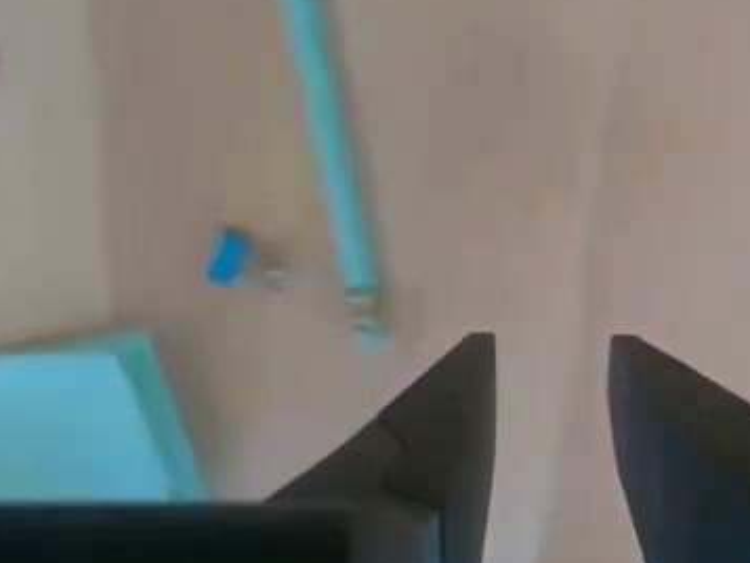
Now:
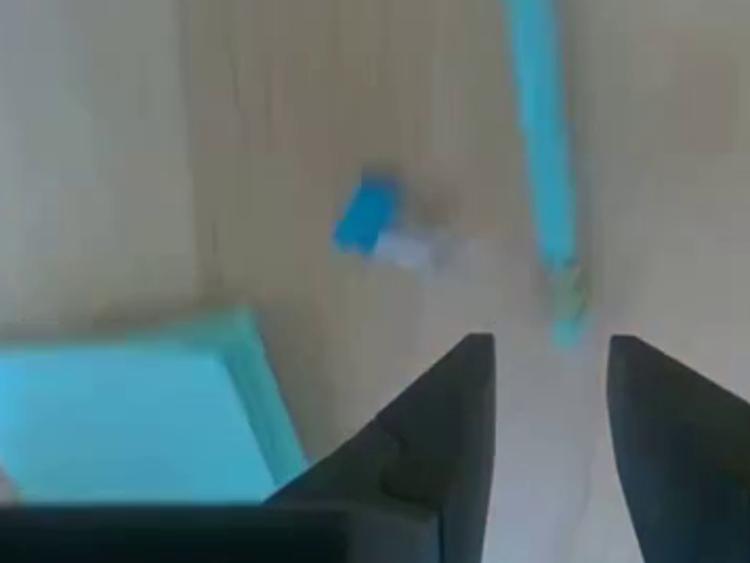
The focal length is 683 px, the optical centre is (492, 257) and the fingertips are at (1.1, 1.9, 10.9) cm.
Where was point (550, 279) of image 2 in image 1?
[355, 304]
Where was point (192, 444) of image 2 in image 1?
[103, 439]
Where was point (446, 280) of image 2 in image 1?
[284, 305]
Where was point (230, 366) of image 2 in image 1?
[132, 375]
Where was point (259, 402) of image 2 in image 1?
[155, 406]
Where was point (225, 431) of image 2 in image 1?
[128, 427]
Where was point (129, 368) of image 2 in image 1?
[58, 375]
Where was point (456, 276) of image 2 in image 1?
[291, 302]
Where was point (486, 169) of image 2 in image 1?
[305, 224]
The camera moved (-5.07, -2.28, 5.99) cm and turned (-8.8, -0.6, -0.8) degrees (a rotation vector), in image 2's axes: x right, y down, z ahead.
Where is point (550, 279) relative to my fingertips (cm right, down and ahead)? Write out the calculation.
Same point in image 1: (355, 304)
Lens distortion: small
Corrected for the turn = (355, 304) rotated by (8.8, 0.6, 0.8) degrees = (362, 197)
Disparity in x = 362 - 550 = -188 px
Pixels from centre = 362 - 492 = -130 px
Depth = (focal length · move right - pixels from centre · move ahead) / disparity = (683 · (-5.07) - (-130) · 5.99) / (-188) = (-3462.81 - (-778.7)) / (-188) = -2684.11 / (-188) = 14.3 cm
Right of the camera = (x - centre x) · depth / focal length = (550 - 492) · 14.3 / 683 = 1.2 cm
Down from the camera = (y - centre y) · depth / focal length = (279 - 257) · 14.3 / 683 = 0.5 cm
Offset = (right, down, depth) - fingertips = (1.2, 0.5, 14.3) - (1.1, 1.9, 10.9) = (0.1, -1.4, 3.4) cm
Between the fingers? no
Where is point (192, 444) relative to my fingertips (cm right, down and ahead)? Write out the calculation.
Same point in image 1: (103, 439)
Lens distortion: small
Corrected for the turn = (103, 439) rotated by (8.8, 0.6, 0.8) degrees = (121, 324)
Disparity in y = 324 - 444 = -120 px
Pixels from centre = 324 - 257 = 67 px
Depth = (focal length · move down - pixels from centre · move ahead) / disparity = (683 · (-2.28) - 67 · 5.99) / (-120) = (-1557.24 - 401.33) / (-120) = -1958.57 / (-120) = 16.3 cm
Right of the camera = (x - centre x) · depth / focal length = (192 - 492) · 16.3 / 683 = -7.2 cm
Down from the camera = (y - centre y) · depth / focal length = (444 - 257) · 16.3 / 683 = 4.5 cm
Offset = (right, down, depth) - fingertips = (-7.2, 4.5, 16.3) - (1.1, 1.9, 10.9) = (-8.3, 2.6, 5.4) cm
Between the fingers? no
